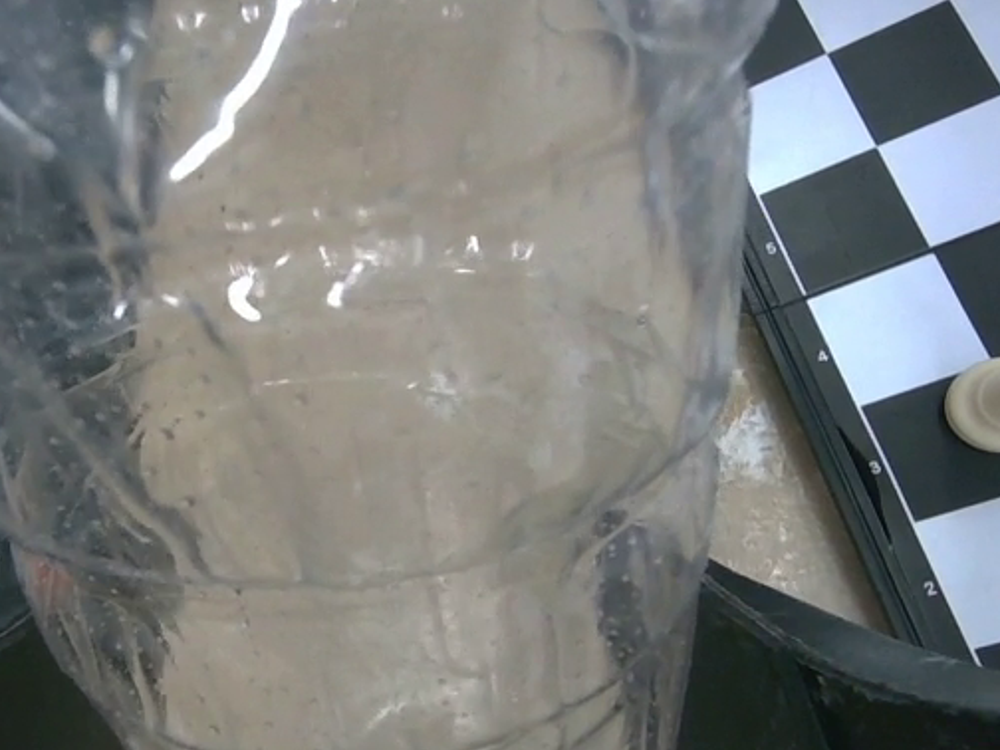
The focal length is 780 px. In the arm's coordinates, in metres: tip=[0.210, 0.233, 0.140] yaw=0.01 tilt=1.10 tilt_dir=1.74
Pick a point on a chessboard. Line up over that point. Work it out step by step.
Chessboard: pixel (879, 66)
Where the gripper would land: (492, 555)
Error right in the image ≈ 0.125 m
Error up in the image ≈ 0.146 m
Image right, in the arm's axes = (cos(yaw), sin(yaw)) = (cos(0.01), sin(0.01)) = (1.000, 0.010)
Image up, in the arm's axes = (-sin(yaw), cos(yaw)) = (-0.010, 1.000)
Move = error right * image right + error up * image up = 0.125 * (1.000, 0.010) + 0.146 * (-0.010, 1.000) = (0.124, 0.147) m
New position = tip + move = (0.210, 0.233) + (0.124, 0.147) = (0.334, 0.380) m
Length of the move = sqrt(0.124^2 + 0.147^2) = 0.192 m
Lined up already (within 0.02 m)? 0.192 >= 0.02, so no
